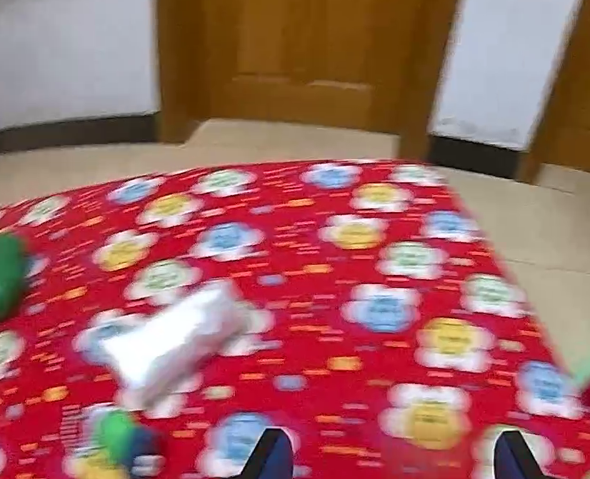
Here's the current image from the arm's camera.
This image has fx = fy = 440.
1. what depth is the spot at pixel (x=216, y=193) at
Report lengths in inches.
Maybe 13 in.
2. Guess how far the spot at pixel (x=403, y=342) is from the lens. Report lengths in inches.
The camera is 9 in from the spot at pixel (x=403, y=342).
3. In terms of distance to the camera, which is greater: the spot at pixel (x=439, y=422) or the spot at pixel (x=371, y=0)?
The spot at pixel (x=371, y=0), it's more distant.
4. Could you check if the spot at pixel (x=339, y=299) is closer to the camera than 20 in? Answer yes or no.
yes
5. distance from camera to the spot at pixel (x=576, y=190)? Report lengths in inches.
It's roughly 58 in from the lens.
